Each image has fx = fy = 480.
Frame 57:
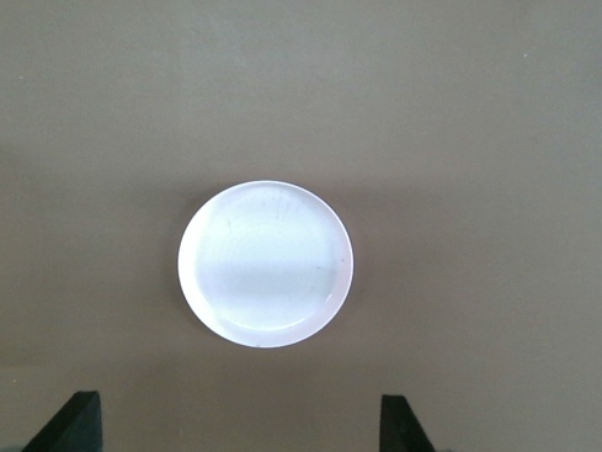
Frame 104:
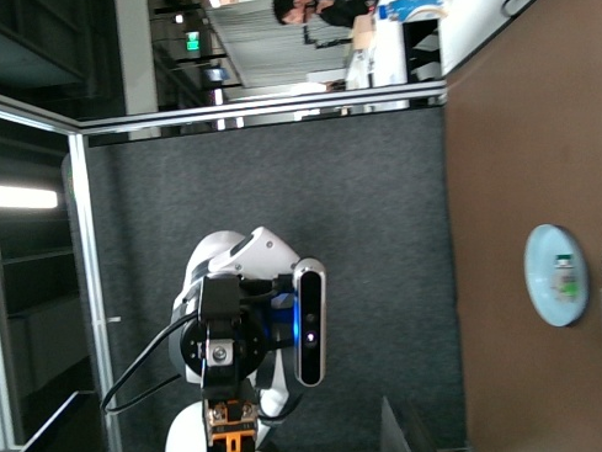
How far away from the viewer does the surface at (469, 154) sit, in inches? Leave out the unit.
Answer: 51.6
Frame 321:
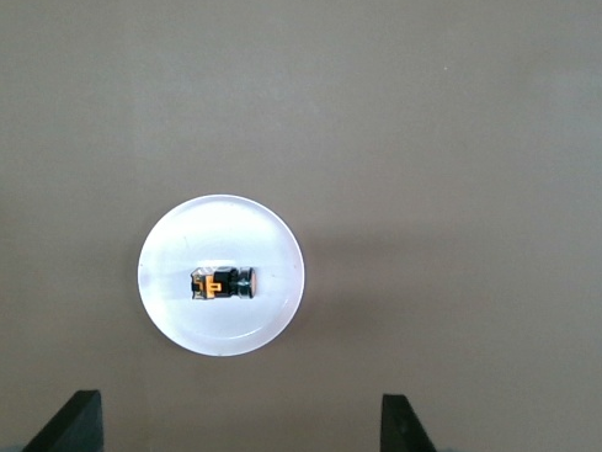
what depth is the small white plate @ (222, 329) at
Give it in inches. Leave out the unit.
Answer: 21.6
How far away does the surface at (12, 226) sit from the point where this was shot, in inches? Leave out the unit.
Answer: 20.2
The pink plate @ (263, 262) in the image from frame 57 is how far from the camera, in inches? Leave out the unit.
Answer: 20.3
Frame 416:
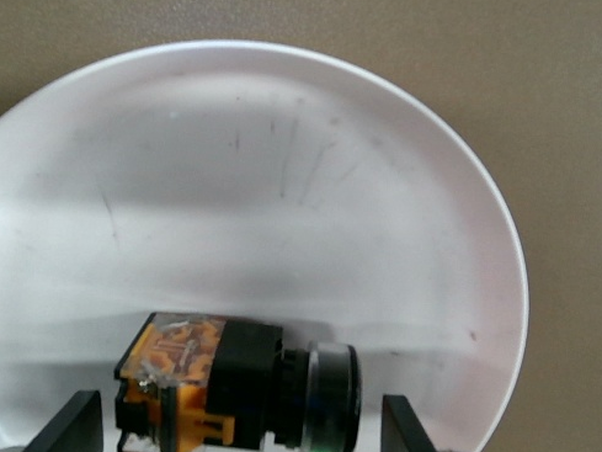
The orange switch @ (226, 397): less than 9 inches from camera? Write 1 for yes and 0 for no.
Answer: 1
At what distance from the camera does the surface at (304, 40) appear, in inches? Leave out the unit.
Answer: 5.3
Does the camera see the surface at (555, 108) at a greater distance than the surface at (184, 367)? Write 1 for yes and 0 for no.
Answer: 1
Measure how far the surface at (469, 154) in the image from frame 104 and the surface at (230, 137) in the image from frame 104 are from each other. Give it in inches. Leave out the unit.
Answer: 29.3
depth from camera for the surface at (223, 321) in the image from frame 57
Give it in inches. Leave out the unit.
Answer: 20.6
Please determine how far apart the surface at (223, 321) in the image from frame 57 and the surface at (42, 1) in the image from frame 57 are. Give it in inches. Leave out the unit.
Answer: 14.5
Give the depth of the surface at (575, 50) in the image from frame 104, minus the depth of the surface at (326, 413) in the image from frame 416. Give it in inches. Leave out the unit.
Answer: 25.6
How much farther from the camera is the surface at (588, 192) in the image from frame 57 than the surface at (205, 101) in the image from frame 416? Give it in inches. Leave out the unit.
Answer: 15.4
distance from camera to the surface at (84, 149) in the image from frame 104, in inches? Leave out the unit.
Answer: 59.9
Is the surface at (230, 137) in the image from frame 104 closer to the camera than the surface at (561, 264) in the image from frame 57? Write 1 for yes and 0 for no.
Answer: 0
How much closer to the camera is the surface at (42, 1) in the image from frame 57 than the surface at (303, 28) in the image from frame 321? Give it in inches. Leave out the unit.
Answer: 2.7
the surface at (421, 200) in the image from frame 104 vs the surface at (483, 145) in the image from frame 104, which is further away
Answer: surface at (421, 200) in the image from frame 104
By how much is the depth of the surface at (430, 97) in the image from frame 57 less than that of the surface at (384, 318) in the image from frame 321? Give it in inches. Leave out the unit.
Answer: 3.1
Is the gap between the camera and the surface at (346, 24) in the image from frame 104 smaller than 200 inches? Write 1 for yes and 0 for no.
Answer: 1
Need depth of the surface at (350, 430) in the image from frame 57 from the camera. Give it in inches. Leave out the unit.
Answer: 22.5
